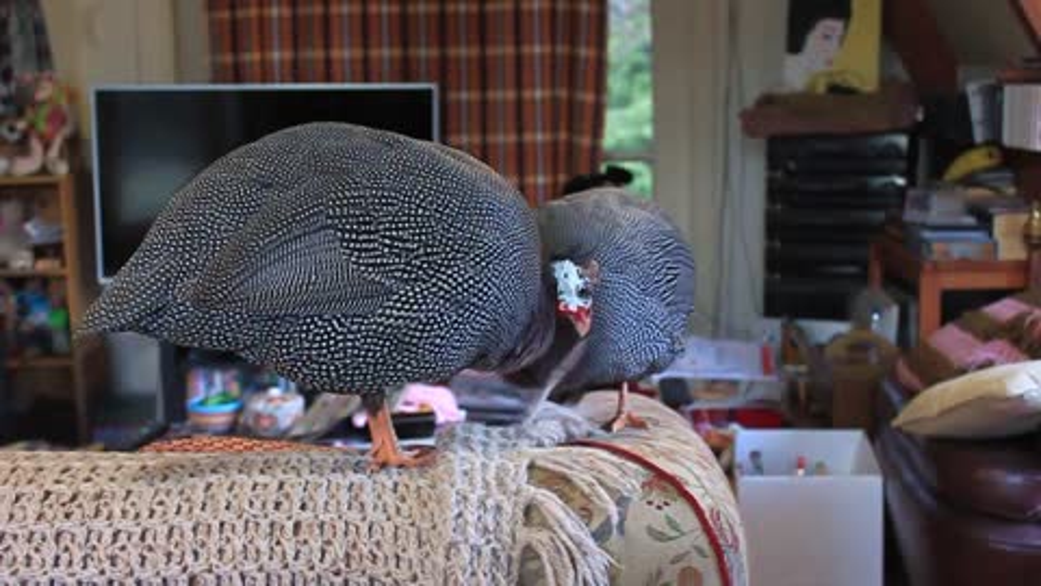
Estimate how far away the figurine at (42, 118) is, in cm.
329.5
